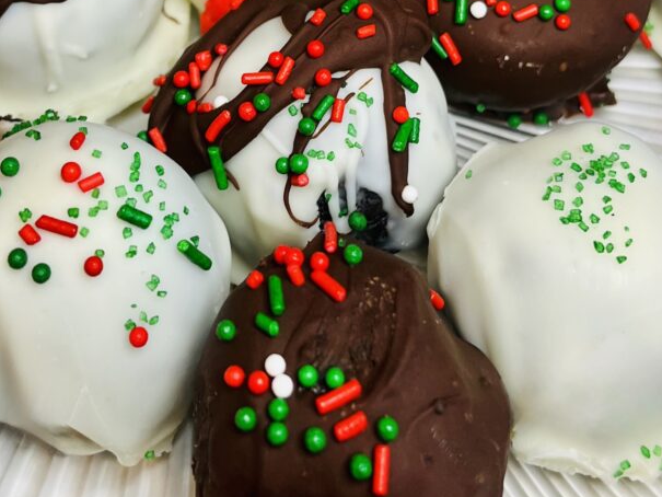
**Question:** How far does point [304, 379] sit from the chocolate truffle at [77, 289]? A rough figure will do.
**Answer:** Roughly 3 cm

**Question:** How far does point [627, 278] sit from point [364, 0]? A rough figure will do.
**Answer:** Roughly 4 cm

**Question:** How far into the scene is the chocolate truffle at [77, 289], counting from the camera? A rough figure will do.
**Answer:** Roughly 14 cm

**Question:** Tell me how far into the scene point [304, 379] sits, measured from the camera. A rough figure will do.
**Answer:** Roughly 13 cm

**Question:** Estimate depth: point [627, 278]. A rough figure will do.
**Answer:** Roughly 14 cm

**Question:** In this picture, how far from the camera is point [364, 0]? A rough figure will do.
**Answer:** Roughly 16 cm

